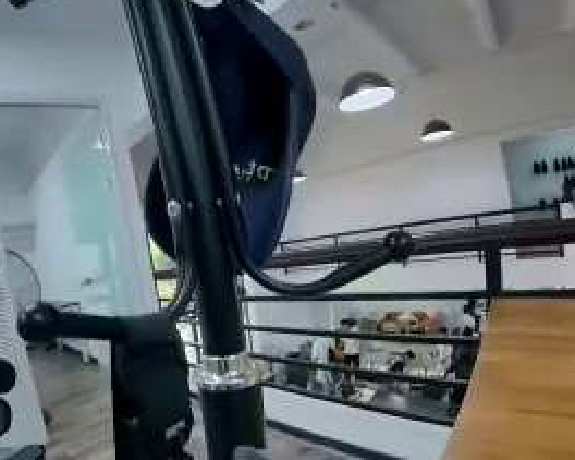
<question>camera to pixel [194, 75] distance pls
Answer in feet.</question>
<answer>0.7 feet.</answer>
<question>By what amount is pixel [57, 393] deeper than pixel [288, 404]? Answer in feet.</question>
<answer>1.1 feet.</answer>
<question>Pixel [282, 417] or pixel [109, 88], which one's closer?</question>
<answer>Pixel [282, 417].</answer>
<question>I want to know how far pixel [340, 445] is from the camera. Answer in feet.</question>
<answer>5.0 feet.</answer>
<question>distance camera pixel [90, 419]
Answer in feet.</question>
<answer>5.9 feet.</answer>
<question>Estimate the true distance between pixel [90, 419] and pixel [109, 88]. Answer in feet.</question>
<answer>8.6 feet.</answer>
